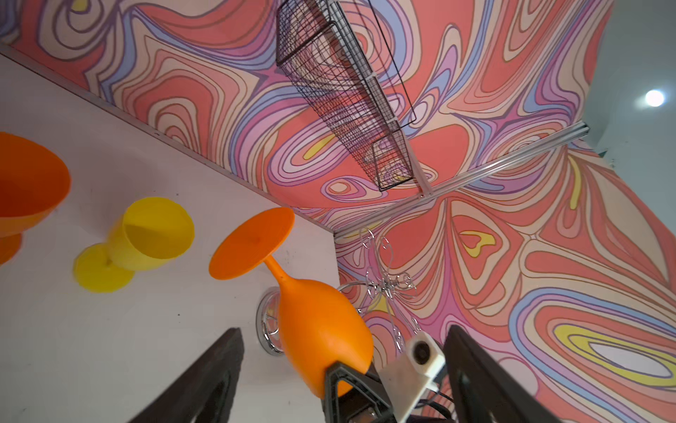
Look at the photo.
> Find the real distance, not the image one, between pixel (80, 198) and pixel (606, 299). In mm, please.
1151
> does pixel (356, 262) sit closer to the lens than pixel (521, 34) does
no
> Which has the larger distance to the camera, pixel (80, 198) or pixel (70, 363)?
pixel (80, 198)
